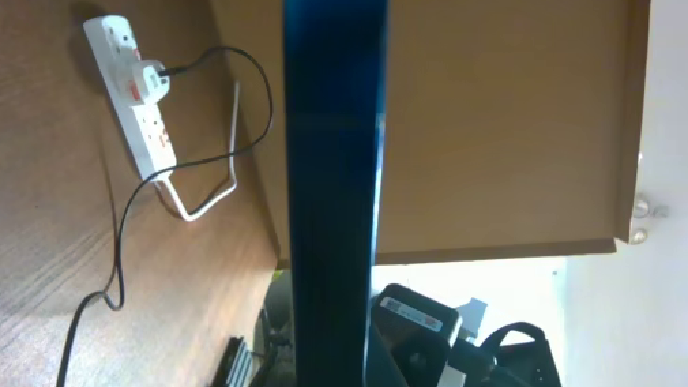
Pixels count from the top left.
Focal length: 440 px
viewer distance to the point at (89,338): 45.2 cm
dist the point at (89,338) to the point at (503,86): 78.6 cm
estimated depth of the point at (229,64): 92.0 cm
